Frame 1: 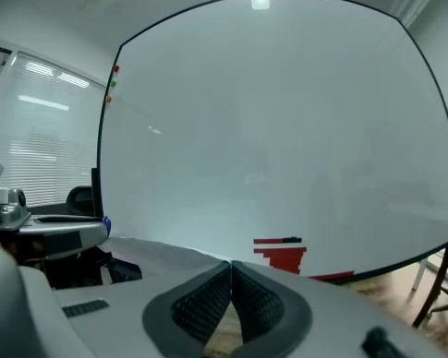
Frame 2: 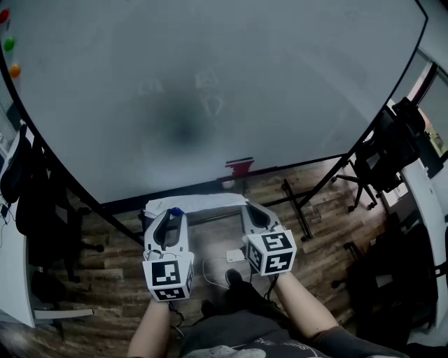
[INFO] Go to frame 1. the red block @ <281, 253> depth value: 0.238 m
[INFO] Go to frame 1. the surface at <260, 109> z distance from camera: 0.255 m
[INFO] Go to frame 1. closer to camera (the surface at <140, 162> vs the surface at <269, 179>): the surface at <269, 179>
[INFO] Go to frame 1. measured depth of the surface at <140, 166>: 0.331 m
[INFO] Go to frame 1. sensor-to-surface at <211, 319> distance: 0.065 m
